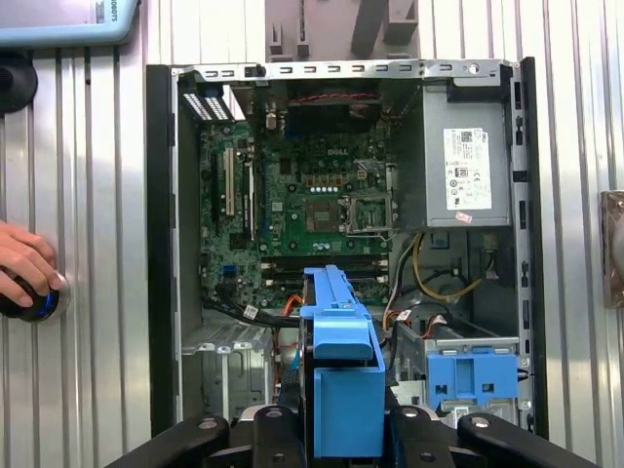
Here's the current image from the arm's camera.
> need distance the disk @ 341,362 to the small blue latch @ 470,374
approximately 11.4 inches
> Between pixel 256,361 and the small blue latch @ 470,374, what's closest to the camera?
the small blue latch @ 470,374
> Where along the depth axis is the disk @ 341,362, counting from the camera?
approximately 4.5 inches
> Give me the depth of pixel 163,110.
approximately 13.8 inches
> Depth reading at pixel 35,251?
approximately 18.9 inches
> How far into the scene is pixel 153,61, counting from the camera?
approximately 20.9 inches
